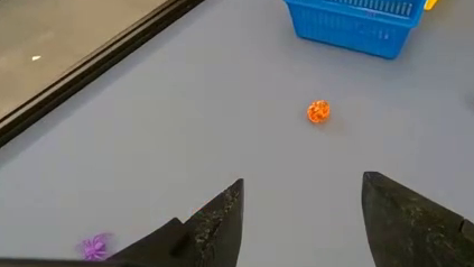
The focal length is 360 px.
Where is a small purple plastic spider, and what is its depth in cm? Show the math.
Location: (92, 247)
Edges: (77, 247), (107, 247)
Span in the image = 107 - 77 = 30 px
True span ≈ 2.6 cm
Depth = focal length × true span / span in the image = 360 × 2.6 / 30 = 31.2 cm
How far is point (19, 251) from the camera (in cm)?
30.4
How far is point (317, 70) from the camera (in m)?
0.42
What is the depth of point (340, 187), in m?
0.32
